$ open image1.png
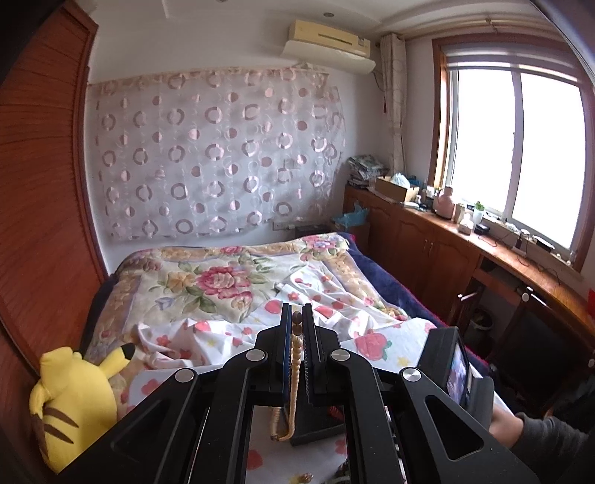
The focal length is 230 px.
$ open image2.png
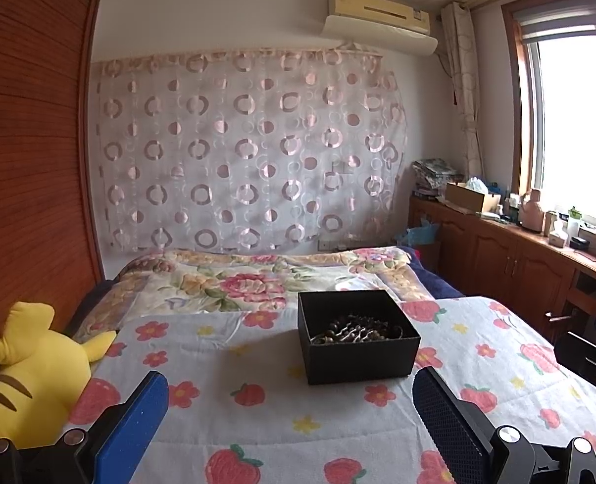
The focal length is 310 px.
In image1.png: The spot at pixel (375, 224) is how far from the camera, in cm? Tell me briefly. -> The camera is 194 cm from the spot at pixel (375, 224).
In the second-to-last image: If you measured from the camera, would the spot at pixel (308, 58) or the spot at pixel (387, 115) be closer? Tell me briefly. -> That would be the spot at pixel (308, 58).
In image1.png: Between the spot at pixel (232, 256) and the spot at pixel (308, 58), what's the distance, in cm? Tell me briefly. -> Roughly 183 cm in a straight line.
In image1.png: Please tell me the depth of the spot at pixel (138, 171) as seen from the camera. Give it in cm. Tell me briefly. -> That's 149 cm.
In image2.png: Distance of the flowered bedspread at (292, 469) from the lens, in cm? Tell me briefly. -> Roughly 20 cm.
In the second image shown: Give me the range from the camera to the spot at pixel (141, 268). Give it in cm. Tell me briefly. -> Close to 126 cm.
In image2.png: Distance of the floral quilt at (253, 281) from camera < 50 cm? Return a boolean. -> false
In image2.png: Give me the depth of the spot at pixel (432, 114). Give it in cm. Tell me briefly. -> It's about 221 cm away.
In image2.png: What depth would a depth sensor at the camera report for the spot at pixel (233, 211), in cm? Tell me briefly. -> It's 214 cm away.
